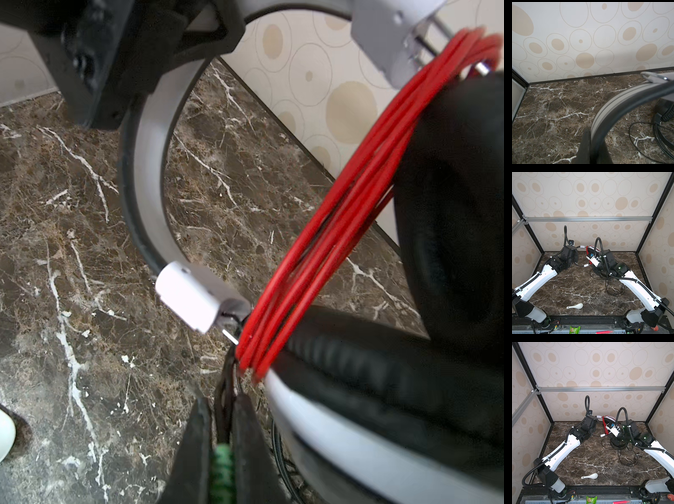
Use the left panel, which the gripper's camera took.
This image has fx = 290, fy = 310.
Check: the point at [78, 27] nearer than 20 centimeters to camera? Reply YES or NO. YES.
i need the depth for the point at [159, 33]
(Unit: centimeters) It's roughly 8.3 centimeters from the lens.
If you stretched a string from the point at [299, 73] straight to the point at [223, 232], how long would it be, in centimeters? Approximately 35.7 centimeters.
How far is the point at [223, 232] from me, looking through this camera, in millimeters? About 488 millimeters.
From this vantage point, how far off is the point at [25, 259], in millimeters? Depth: 386 millimeters.
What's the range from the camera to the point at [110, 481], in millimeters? Looks like 316 millimeters.
